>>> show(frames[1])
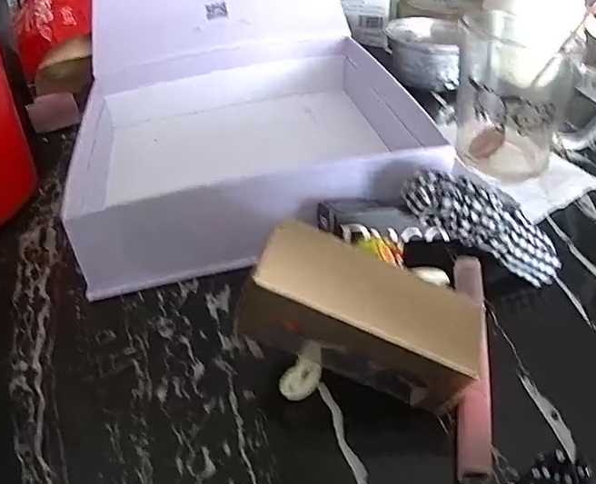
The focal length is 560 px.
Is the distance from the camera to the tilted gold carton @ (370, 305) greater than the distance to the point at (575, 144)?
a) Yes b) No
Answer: b)
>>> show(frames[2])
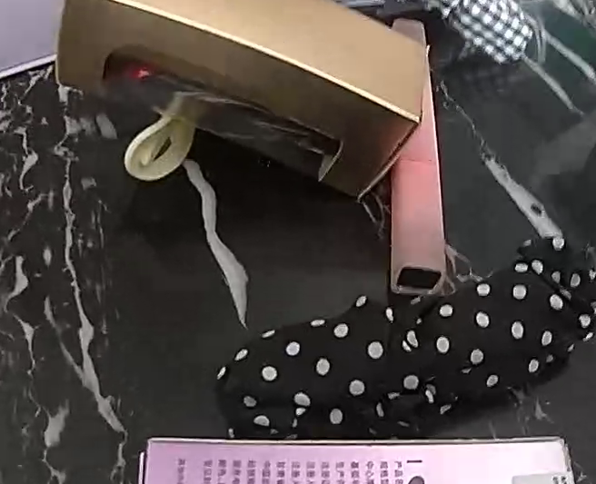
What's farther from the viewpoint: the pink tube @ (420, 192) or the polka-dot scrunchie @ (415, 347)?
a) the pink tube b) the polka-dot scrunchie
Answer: a)
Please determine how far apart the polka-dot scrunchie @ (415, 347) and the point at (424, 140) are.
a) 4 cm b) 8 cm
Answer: b)
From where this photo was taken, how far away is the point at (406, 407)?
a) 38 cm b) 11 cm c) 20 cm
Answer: b)
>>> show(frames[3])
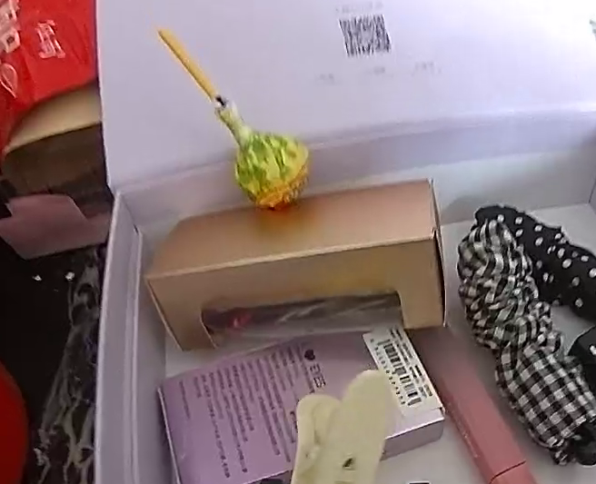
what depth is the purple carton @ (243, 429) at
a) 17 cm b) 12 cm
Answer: a)
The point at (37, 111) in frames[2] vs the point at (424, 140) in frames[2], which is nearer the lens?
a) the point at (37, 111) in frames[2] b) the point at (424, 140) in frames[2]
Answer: b)
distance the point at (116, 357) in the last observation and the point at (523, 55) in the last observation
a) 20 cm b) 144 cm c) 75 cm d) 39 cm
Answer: a)
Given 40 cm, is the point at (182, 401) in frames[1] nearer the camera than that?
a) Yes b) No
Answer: a)
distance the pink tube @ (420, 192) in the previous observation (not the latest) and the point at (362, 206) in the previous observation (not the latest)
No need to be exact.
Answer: 2 cm.
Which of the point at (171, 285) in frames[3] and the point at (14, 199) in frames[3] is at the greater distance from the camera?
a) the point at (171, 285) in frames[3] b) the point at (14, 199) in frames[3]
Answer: b)
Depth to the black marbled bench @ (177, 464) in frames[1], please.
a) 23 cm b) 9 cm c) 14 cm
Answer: a)
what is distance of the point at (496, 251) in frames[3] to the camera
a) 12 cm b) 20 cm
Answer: b)
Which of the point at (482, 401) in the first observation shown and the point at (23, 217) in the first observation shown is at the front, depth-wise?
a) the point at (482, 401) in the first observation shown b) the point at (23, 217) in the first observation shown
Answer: a)
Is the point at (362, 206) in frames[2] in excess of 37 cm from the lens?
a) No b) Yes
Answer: a)
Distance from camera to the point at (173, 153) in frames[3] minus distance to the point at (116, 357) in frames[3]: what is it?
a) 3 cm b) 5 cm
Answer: b)
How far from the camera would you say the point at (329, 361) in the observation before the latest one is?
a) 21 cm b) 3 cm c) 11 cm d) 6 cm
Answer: c)
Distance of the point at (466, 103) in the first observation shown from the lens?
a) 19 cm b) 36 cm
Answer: b)
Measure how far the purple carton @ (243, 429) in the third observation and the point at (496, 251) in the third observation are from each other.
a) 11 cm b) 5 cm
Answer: a)
